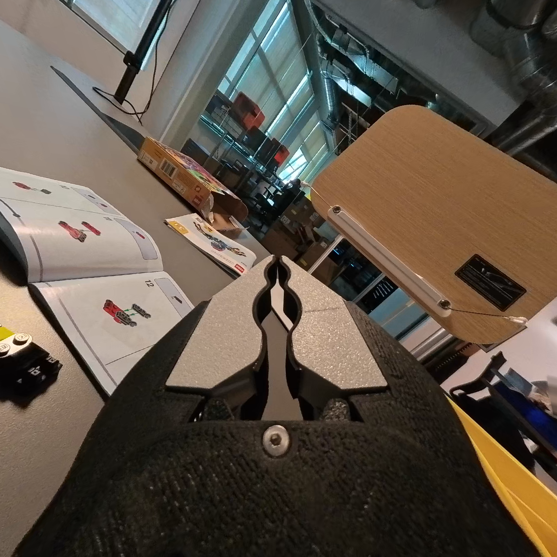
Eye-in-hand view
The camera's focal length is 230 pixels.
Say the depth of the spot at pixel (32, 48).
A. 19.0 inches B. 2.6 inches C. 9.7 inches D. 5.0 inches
A
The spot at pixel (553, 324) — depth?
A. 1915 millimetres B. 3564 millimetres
B
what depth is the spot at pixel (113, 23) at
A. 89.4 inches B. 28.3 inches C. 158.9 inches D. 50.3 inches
A
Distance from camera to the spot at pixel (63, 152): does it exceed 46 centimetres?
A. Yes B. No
B
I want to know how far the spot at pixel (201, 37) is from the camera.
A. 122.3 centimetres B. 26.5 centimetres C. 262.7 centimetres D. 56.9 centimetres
C
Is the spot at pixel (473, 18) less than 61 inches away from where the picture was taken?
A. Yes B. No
B
